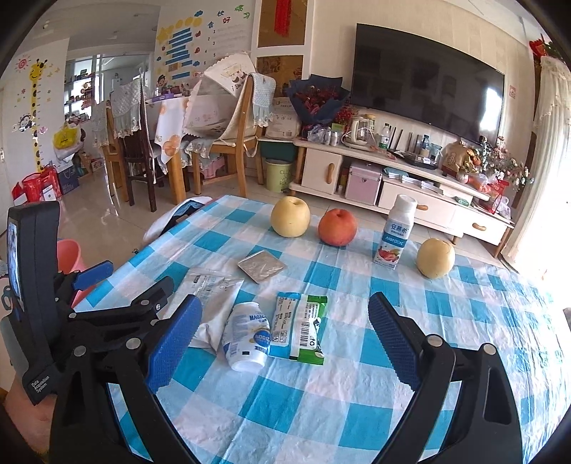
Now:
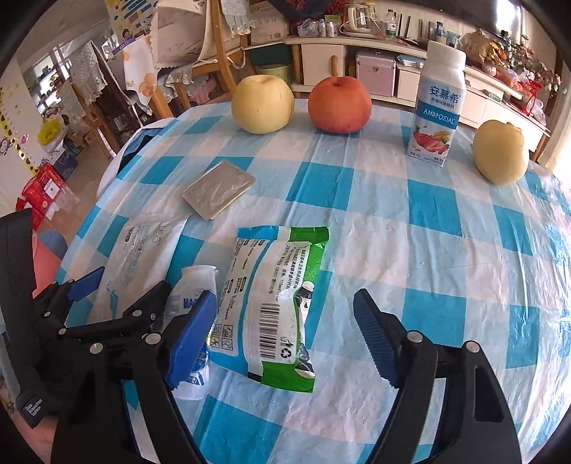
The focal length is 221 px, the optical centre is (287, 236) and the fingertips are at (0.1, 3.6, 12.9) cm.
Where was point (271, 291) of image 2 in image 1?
[305, 317]
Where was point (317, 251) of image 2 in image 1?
[322, 306]
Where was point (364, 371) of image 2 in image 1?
[345, 363]
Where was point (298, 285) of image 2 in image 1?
[316, 317]
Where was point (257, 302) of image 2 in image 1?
[299, 321]
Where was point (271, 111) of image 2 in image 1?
[298, 225]
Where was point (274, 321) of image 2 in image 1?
[307, 329]
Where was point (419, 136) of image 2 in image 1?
[381, 252]
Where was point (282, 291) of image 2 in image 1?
[310, 318]
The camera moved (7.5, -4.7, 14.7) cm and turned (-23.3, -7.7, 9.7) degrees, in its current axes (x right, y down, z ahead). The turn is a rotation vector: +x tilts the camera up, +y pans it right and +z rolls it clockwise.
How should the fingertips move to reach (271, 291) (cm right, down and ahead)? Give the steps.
Same point in image 1: (305, 317)
Lens distortion: too large to triangulate
Depth ≈ 12.1 cm
Right of the camera = (x − centre x) × depth ÷ focal length = (271 − 287) × 12.1 ÷ 221 = -0.9 cm
Down from the camera = (y − centre y) × depth ÷ focal length = (291 − 236) × 12.1 ÷ 221 = 3.0 cm
From the fingertips = (right, down, depth) − fingertips = (-0.9, 3.0, 12.1) − (0.1, 3.6, 12.9) = (-1.0, -0.6, -0.8) cm
Would closing now pinch that exact spot? yes
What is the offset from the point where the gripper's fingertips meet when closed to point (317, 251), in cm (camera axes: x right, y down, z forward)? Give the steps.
Same point in image 1: (322, 306)
Lens distortion: too large to triangulate
Depth ≈ 15.2 cm
Right of the camera = (x − centre x) × depth ÷ focal length = (317 − 287) × 15.2 ÷ 221 = 2.1 cm
Down from the camera = (y − centre y) × depth ÷ focal length = (251 − 236) × 15.2 ÷ 221 = 1.0 cm
From the fingertips = (right, down, depth) − fingertips = (2.1, 1.0, 15.2) − (0.1, 3.6, 12.9) = (2.0, -2.6, 2.3) cm
Would closing now pinch that exact spot? no
